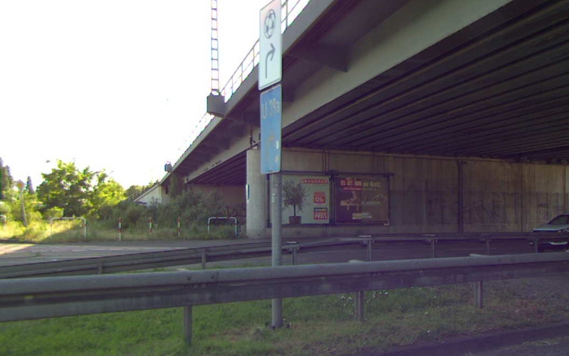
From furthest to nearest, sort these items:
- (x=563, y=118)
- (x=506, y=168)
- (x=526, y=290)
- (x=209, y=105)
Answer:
(x=506, y=168)
(x=209, y=105)
(x=563, y=118)
(x=526, y=290)

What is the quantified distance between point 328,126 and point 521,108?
8.40m

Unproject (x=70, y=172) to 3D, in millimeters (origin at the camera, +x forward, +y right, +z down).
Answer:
(52129, -20566, -445)

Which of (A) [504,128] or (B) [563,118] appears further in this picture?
(A) [504,128]

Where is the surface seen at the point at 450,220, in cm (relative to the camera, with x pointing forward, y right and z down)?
(3295, 1048, 261)

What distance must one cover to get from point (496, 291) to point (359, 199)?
22.0 m

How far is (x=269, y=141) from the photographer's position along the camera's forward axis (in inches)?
230

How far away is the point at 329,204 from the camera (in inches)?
1160

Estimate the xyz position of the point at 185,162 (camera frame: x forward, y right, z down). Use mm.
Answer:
(59383, -10951, -1580)

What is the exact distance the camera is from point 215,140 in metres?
39.1

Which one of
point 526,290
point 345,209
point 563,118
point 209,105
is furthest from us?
point 345,209

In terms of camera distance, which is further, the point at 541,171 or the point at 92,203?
the point at 92,203

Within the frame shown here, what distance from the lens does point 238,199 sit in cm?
7152

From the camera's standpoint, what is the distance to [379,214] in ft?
101

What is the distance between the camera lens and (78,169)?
51805 mm

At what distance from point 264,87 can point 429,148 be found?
28729mm

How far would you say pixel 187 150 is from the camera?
150 ft

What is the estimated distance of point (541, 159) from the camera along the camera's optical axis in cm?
4084

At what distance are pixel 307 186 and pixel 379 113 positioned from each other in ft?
28.9

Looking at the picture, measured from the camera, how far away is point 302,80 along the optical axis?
233 inches

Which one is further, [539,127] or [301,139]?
[301,139]

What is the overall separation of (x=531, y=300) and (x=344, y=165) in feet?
75.5

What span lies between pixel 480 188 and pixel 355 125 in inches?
562
